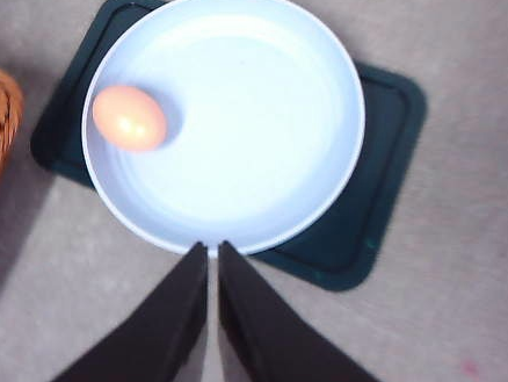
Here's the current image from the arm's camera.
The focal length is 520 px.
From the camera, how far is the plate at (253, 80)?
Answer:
About 15.5 inches.
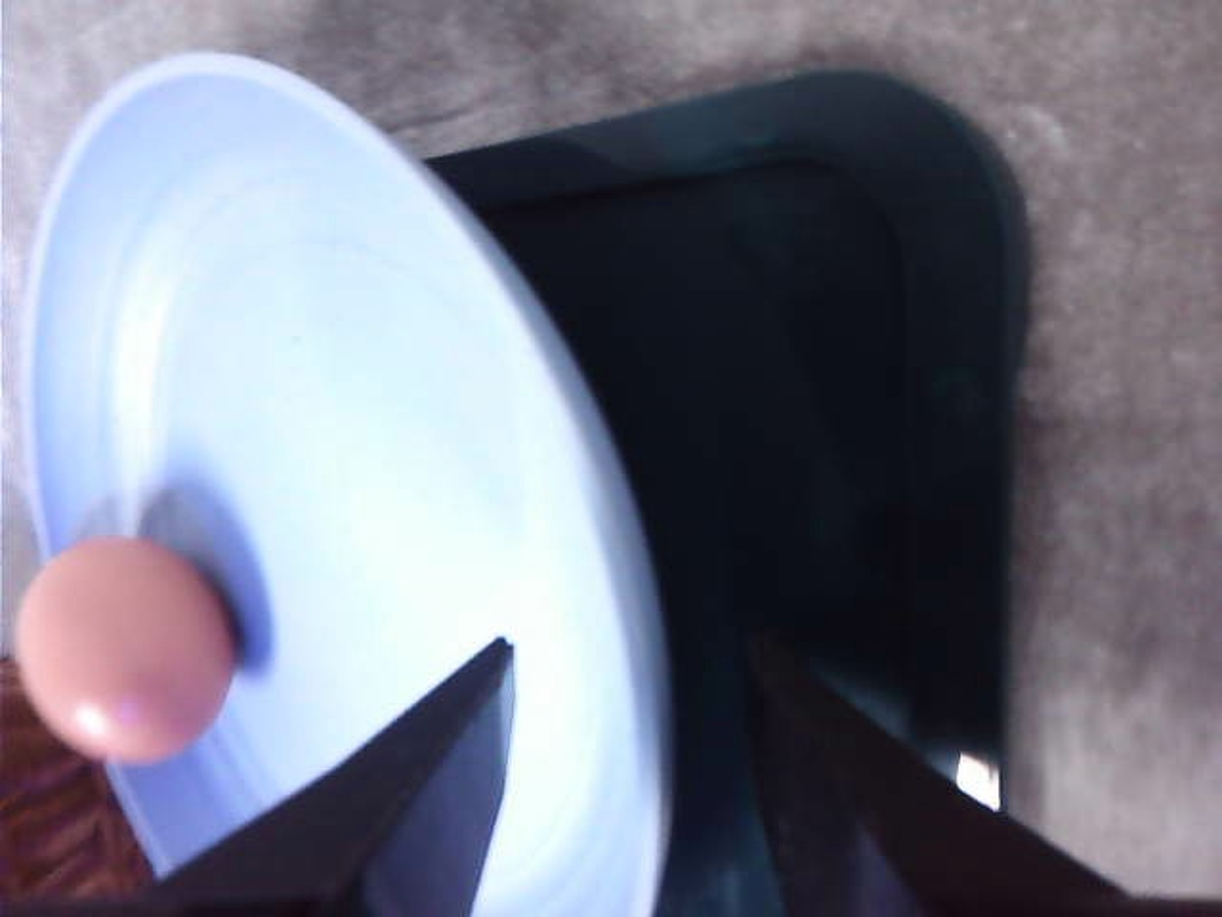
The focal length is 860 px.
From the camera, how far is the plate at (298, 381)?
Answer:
About 6.8 inches.
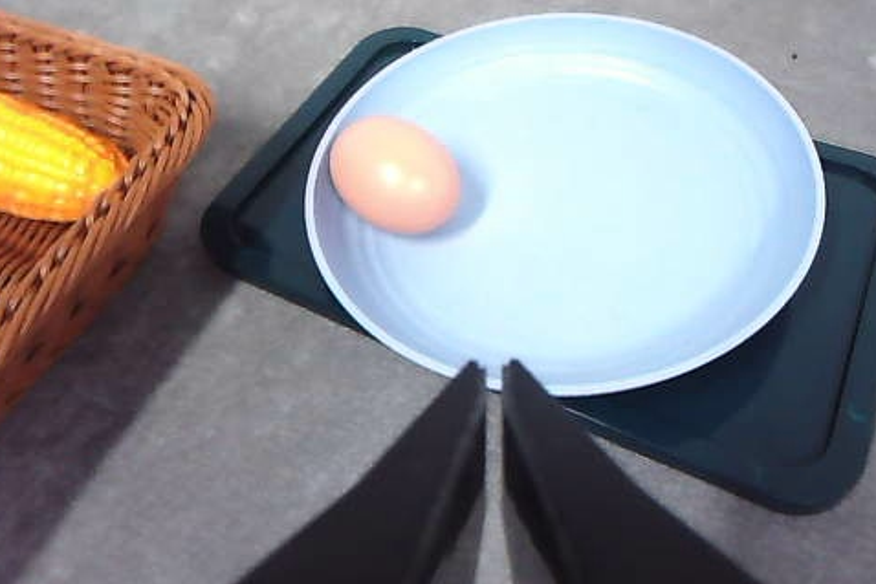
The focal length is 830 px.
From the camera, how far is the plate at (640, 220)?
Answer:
About 13.1 inches.
